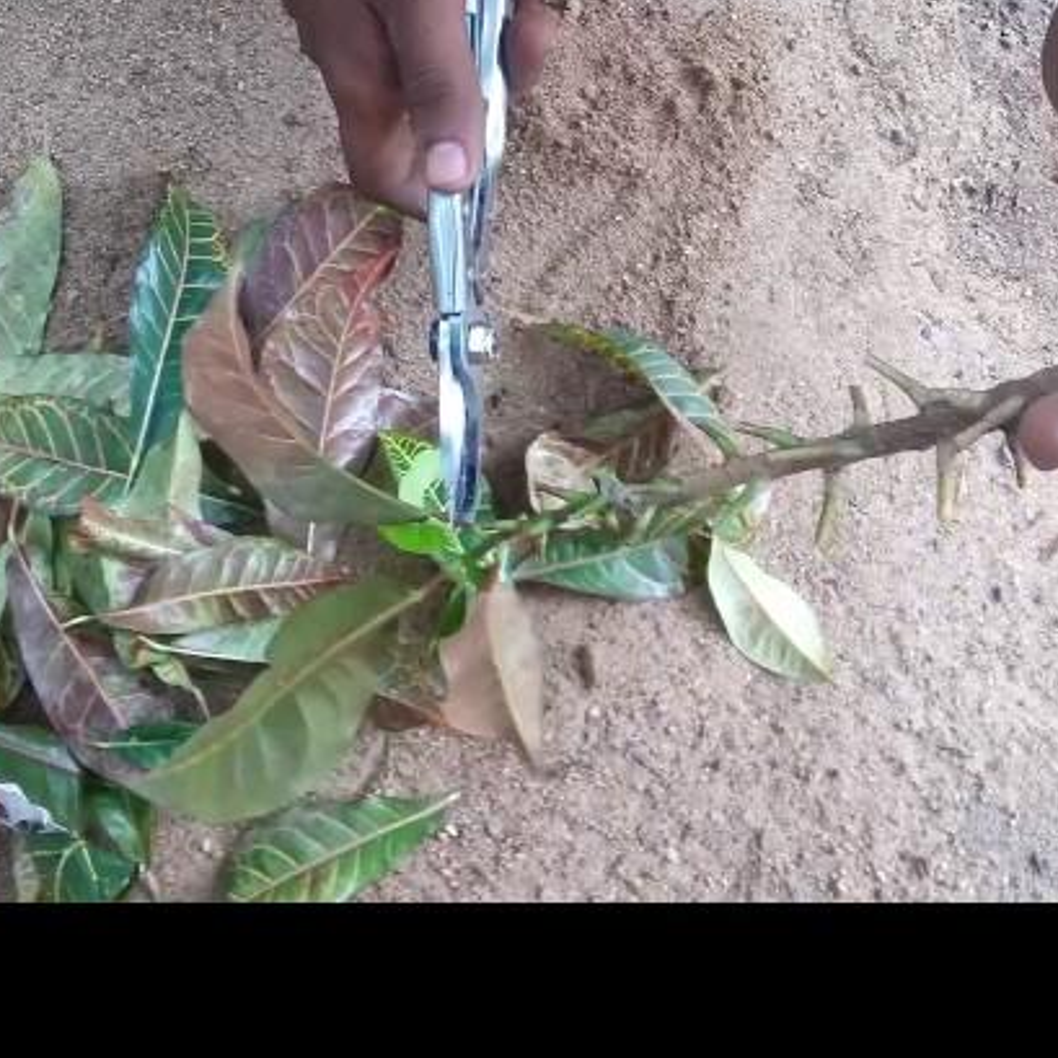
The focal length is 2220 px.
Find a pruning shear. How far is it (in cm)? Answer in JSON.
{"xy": [466, 252], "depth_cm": 78.5}
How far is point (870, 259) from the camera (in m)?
0.91
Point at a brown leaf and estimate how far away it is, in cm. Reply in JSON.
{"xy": [226, 588], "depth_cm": 78.9}
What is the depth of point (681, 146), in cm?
93.0
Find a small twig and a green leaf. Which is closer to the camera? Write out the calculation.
Small twig: at (896, 435), depth ≈ 68.4 cm
Green leaf: at (169, 316), depth ≈ 84.0 cm
Depths: 68.4 < 84.0
Answer: small twig
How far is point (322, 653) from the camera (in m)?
0.70
